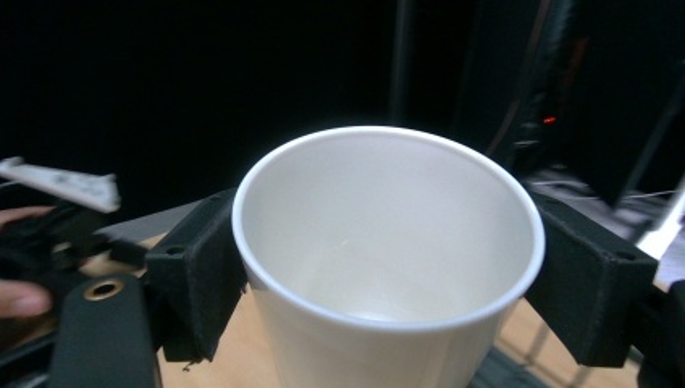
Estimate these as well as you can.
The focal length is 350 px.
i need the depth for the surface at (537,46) Roughly 1.15 m from the viewpoint.
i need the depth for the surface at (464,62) Roughly 1.25 m from the viewpoint.
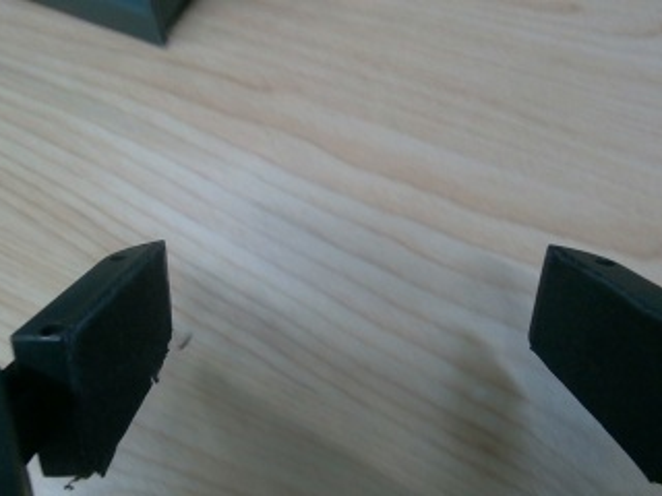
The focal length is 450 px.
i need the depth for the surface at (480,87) Roughly 0.16 m from the viewpoint.
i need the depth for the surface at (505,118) Roughly 0.15 m from the viewpoint.
